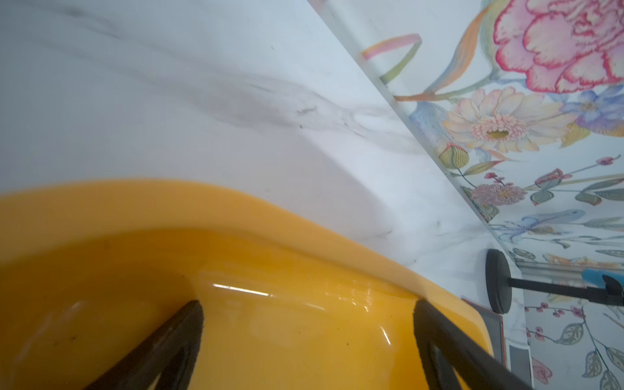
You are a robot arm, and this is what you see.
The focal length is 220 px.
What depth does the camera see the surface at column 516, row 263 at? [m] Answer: Roughly 0.690 m.
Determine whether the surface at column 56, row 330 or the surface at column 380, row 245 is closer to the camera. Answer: The surface at column 56, row 330.
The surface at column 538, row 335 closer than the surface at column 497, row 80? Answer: No.
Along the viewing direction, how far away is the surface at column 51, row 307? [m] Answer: Roughly 0.068 m.
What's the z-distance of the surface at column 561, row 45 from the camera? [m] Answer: Roughly 0.192 m.
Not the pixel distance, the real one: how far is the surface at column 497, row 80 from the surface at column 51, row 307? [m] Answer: Roughly 0.356 m.
